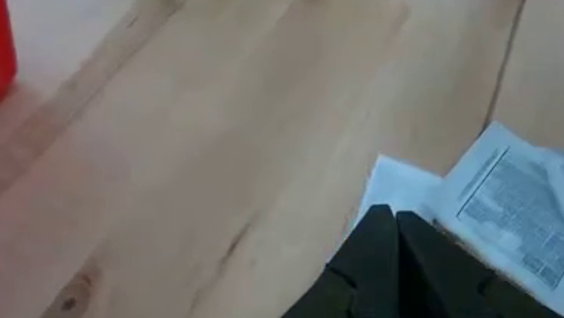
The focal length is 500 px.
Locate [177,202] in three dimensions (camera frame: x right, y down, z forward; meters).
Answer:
(-0.029, 0.012, 0.147)

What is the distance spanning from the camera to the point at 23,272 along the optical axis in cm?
13.5

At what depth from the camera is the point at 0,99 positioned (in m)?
0.165

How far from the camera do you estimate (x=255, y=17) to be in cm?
19.1

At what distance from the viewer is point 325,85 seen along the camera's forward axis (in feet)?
0.569

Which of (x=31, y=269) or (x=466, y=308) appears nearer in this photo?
(x=466, y=308)

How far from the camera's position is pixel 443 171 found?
155 mm

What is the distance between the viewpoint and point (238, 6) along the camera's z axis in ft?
0.637

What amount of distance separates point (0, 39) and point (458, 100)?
14.4cm

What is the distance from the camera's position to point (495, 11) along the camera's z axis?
201 millimetres

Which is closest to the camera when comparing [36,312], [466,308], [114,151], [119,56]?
[466,308]

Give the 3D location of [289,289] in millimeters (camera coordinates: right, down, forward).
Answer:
(3, 34, 133)

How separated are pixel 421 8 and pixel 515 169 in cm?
8.2

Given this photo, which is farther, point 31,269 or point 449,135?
point 449,135

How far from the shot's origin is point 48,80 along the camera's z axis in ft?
0.557

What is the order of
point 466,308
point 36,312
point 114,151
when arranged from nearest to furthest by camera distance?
1. point 466,308
2. point 36,312
3. point 114,151

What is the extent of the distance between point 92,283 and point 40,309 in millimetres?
12

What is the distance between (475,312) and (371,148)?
0.330 feet

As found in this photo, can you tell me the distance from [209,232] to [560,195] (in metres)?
0.109

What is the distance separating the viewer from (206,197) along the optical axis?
148 mm

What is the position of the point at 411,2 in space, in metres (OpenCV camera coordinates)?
(0.054, -0.066, 0.201)

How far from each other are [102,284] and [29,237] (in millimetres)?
24

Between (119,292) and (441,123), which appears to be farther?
(441,123)
